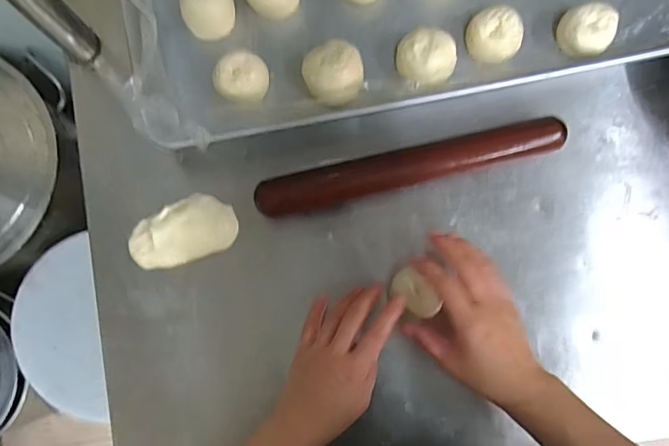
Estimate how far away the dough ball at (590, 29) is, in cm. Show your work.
Edge pixels: (555, 29), (617, 29)
Real size ~ 6.6 cm
Apparent size = 617 - 555 = 62 px
Focal length ~ 470 px
Depth = focal length * real size / apparent size = 470 * 6.6 / 62 = 50.0 cm
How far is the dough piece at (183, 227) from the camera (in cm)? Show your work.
Edge pixels: (128, 250), (235, 213)
Real size ~ 12.1 cm
Apparent size = sqrt((235 - 128)**2 + (250 - 213)**2) = 113 px
Depth = focal length * real size / apparent size = 470 * 12.1 / 113 = 50.3 cm
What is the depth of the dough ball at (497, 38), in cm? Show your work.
Edge pixels: (464, 34), (524, 34)
Real size ~ 6.3 cm
Apparent size = 524 - 464 = 60 px
Depth = focal length * real size / apparent size = 470 * 6.3 / 60 = 49.4 cm
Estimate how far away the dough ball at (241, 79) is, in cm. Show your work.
Edge pixels: (212, 76), (269, 76)
Real size ~ 6.1 cm
Apparent size = 269 - 212 = 57 px
Depth = focal length * real size / apparent size = 470 * 6.1 / 57 = 50.3 cm
